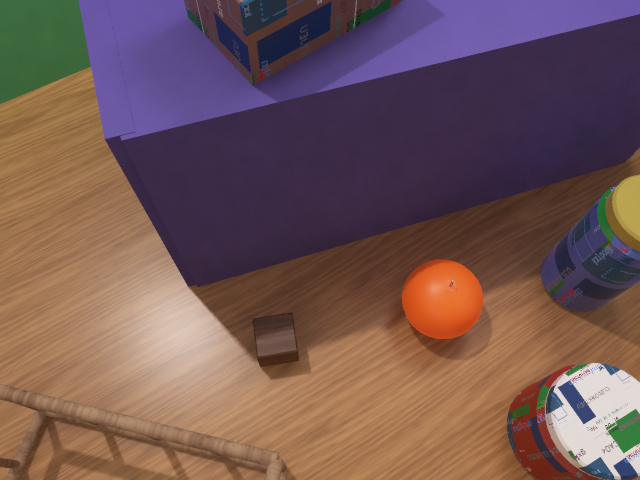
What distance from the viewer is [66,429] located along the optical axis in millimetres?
466

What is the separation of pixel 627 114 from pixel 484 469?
34.7cm

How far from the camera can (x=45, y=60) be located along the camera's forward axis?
86.7 centimetres

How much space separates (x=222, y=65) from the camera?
1.114 feet

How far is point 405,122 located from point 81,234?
356mm

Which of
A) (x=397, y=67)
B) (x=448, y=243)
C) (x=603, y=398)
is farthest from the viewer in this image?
(x=448, y=243)

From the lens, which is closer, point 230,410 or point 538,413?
point 538,413

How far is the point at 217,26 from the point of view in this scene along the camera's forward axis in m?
0.324

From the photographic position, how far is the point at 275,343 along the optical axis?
1.528 feet

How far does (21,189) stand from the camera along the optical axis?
57.2 centimetres

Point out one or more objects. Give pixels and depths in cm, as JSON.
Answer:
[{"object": "cube", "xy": [275, 339], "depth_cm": 46.7}]

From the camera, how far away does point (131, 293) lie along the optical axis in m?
0.522

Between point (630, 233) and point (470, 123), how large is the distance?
0.475ft

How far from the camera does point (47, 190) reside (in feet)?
1.876

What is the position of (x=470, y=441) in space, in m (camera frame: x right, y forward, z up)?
(0.132, 0.467, -0.176)

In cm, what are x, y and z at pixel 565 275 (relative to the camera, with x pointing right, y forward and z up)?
(22.4, 48.7, -3.2)

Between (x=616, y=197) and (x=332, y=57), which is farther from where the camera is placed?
(x=616, y=197)

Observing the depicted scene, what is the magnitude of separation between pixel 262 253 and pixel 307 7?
9.82 inches
